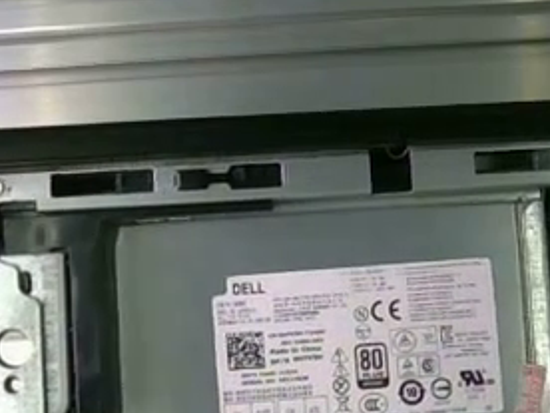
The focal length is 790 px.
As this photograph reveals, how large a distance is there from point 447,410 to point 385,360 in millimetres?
22

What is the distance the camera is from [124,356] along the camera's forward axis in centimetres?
21.0

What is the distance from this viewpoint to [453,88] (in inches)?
15.30

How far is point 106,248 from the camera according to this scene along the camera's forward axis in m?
0.21

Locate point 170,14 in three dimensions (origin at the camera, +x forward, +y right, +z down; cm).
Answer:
(38.6, -5.1, -9.2)

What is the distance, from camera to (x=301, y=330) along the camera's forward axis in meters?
0.21

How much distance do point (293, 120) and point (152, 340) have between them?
0.229ft

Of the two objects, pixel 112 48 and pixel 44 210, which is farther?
pixel 112 48

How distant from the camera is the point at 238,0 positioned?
0.39 meters

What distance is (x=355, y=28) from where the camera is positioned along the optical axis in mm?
390

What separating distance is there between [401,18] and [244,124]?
207mm

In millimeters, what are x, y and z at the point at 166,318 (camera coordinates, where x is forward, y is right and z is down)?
(212, -29, 30)

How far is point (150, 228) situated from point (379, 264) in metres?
0.06

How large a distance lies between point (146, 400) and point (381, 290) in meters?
0.07

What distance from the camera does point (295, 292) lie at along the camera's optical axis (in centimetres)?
21.4

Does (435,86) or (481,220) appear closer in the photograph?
(481,220)

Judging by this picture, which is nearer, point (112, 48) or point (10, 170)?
point (10, 170)

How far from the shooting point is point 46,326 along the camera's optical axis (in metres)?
0.20

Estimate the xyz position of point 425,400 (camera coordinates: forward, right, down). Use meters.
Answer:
(0.213, 0.041, 0.053)

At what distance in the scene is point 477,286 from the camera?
217 mm
